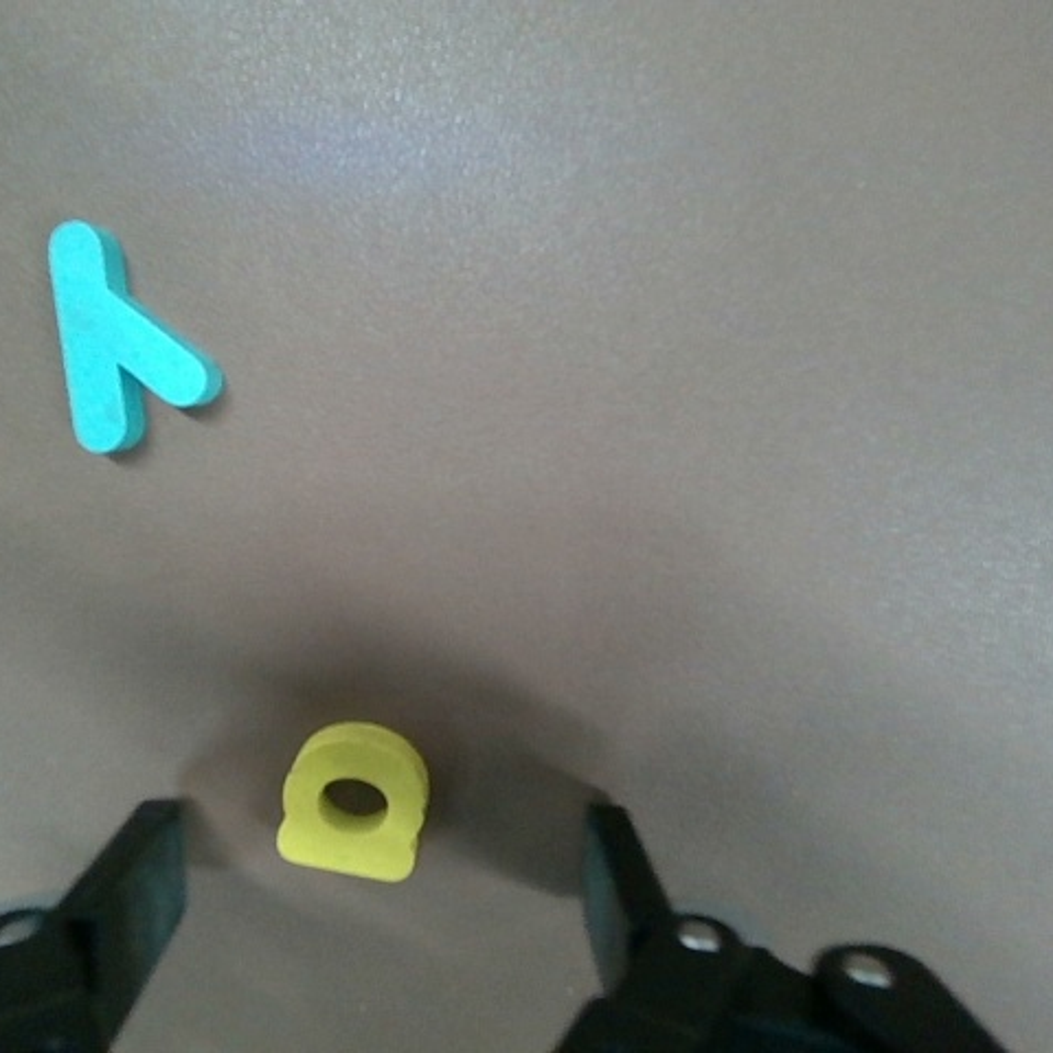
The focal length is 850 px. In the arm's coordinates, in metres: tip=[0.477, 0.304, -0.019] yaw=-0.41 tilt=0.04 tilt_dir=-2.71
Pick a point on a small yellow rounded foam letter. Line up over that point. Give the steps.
Small yellow rounded foam letter: at (354, 799)
Going straight down, the gripper lands at: (390, 838)
Gap right in the image ≈ -0.006 m
Gap up in the image ≈ 0.014 m
Image right, in the arm's axes = (cos(yaw), sin(yaw)) = (cos(-0.41), sin(-0.41)) = (0.917, -0.399)
Image up, in the arm's axes = (-sin(yaw), cos(yaw)) = (0.399, 0.917)
Move = gap right × image right + gap up × image up = -0.006 × (0.917, -0.399) + 0.014 × (0.399, 0.917) = (0.000, 0.015) m
Goal = tip + move = (0.477, 0.304) + (0.000, 0.015) = (0.477, 0.319) m
Length of the move = √(0.000² + 0.015²) = 0.015 m
Lined up already (within 0.02 m)? 0.015 < 0.02, so yes
